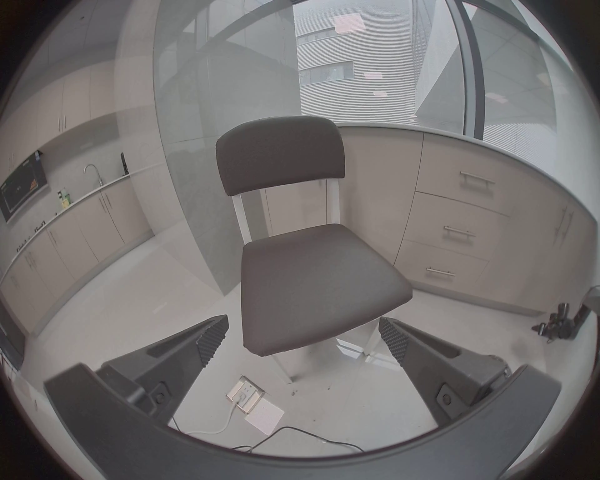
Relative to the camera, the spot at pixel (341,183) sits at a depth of 0.67 m.
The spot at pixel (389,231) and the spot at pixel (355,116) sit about 0.83 m from each other.
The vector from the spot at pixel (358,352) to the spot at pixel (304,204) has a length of 0.73 m.
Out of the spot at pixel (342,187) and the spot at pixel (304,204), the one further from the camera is the spot at pixel (304,204).
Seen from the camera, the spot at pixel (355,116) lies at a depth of 0.90 m.
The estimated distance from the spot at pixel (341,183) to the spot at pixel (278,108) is 0.70 m.
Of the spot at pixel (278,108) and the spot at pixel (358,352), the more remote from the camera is the spot at pixel (278,108).
